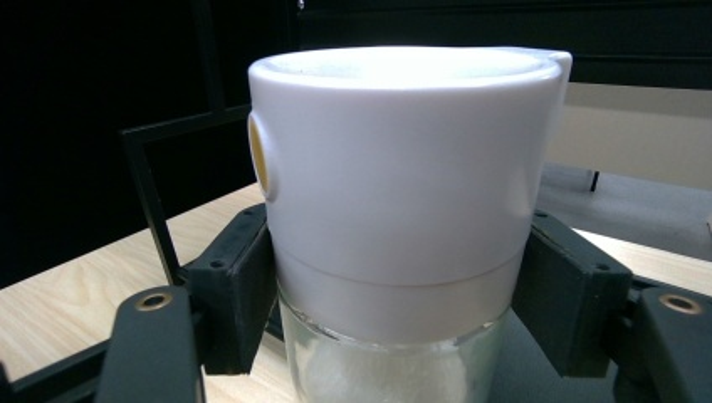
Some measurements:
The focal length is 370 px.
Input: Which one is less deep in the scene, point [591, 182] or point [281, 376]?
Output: Point [281, 376].
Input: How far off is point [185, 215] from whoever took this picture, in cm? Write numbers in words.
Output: Forty-three centimetres.
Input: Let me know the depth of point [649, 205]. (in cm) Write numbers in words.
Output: One hundred eighty-five centimetres.
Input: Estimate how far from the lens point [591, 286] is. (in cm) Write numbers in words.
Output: Six centimetres.
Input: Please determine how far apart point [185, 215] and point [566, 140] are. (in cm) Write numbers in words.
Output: One hundred forty-one centimetres.
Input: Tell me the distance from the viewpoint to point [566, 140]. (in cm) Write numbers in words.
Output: One hundred thirty-nine centimetres.
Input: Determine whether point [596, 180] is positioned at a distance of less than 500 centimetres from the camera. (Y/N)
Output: Y.
